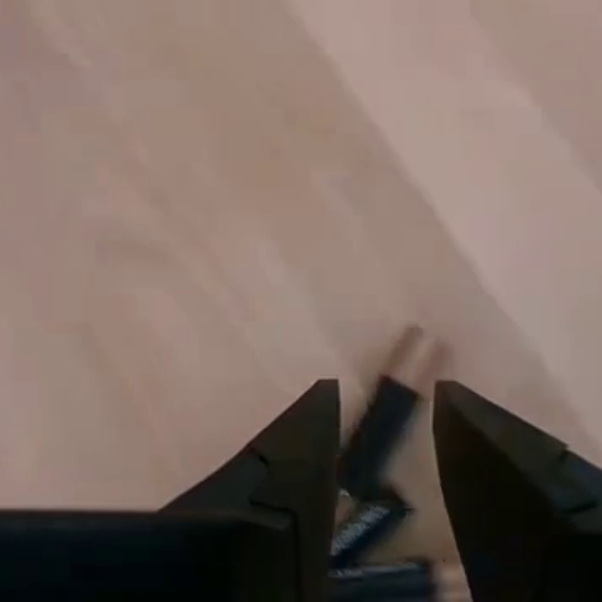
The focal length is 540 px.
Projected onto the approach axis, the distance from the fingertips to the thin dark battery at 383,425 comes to 1.0 in.
